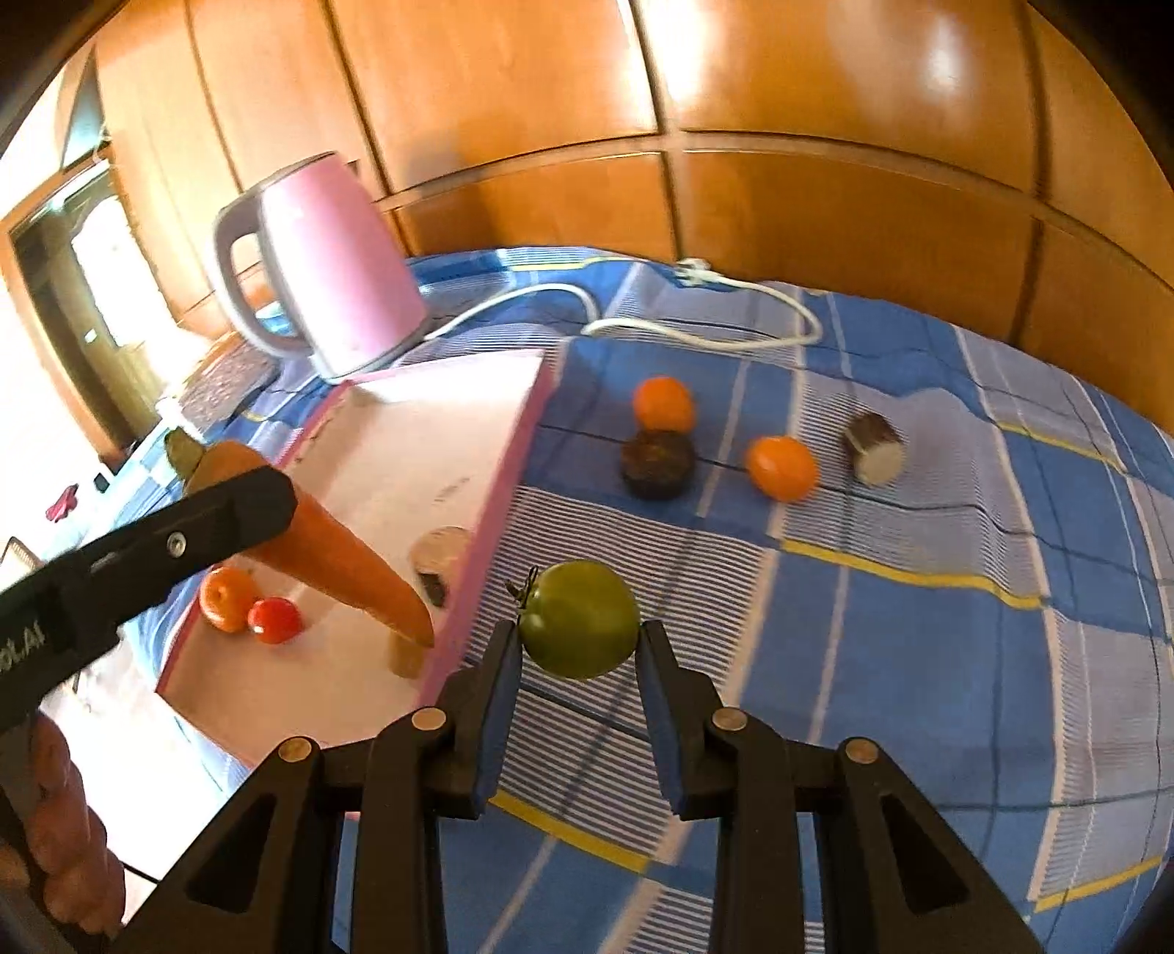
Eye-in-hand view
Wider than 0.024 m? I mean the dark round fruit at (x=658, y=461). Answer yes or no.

Yes.

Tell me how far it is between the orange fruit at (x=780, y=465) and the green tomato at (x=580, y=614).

0.147 m.

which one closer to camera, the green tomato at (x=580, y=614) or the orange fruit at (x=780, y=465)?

The green tomato.

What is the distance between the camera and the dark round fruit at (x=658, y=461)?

0.227 m.

